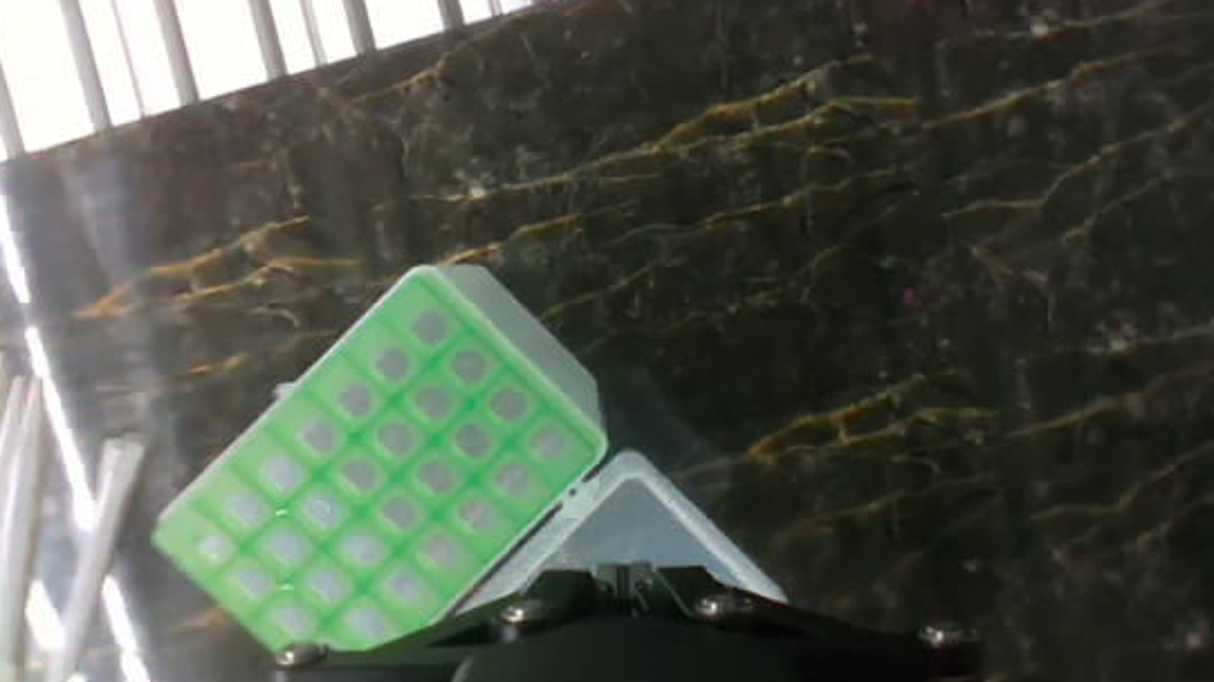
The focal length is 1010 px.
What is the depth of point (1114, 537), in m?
0.468
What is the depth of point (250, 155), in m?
0.446
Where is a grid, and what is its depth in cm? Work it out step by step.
Pixel: (369, 499)
Endpoints: (243, 624), (517, 350)
Span in the image = √((517 − 243)² + (624 − 350)²) = 387 px
True span ≈ 12.7 cm
Distance from the camera = focal length × true span ÷ span in the image = 1010 × 12.7 ÷ 387 = 33.1 cm
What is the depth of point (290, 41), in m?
0.442
